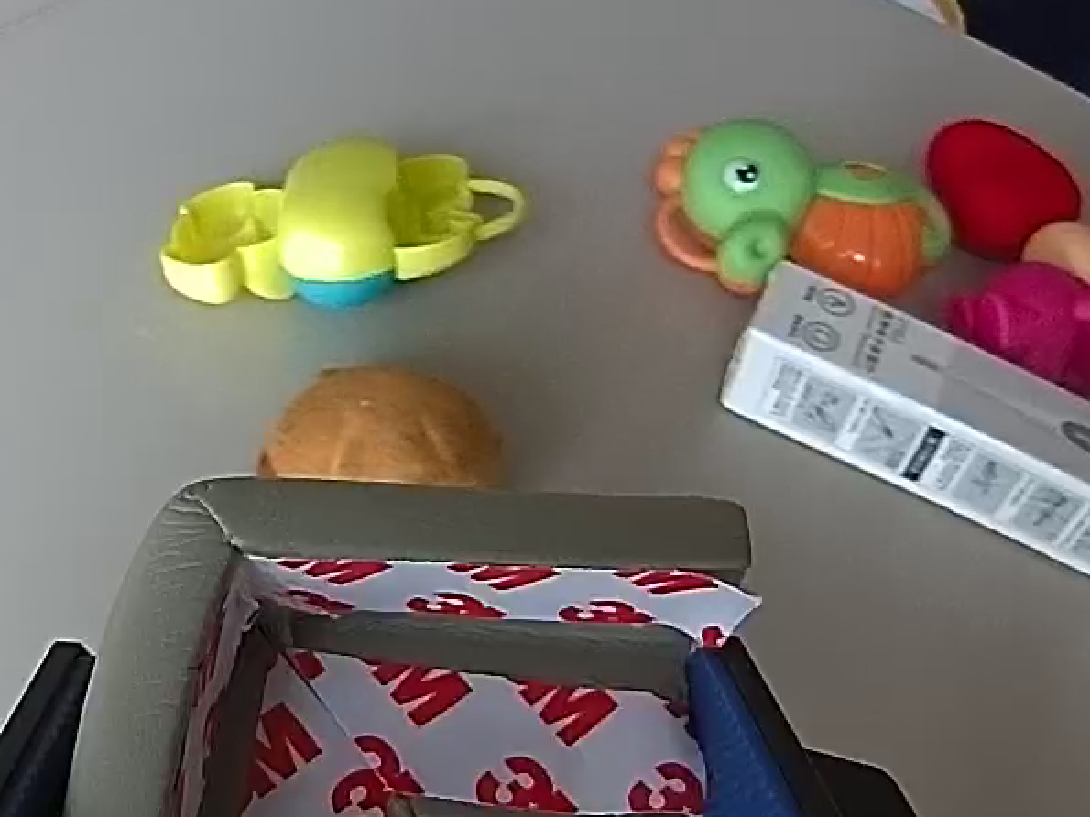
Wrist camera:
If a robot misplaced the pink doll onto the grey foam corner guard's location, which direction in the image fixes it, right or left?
right

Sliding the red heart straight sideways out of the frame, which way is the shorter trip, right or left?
right

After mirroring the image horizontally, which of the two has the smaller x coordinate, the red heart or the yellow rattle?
the red heart

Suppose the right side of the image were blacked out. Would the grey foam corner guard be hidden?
no

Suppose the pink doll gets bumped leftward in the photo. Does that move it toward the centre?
yes

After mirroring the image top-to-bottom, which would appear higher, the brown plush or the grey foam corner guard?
the grey foam corner guard

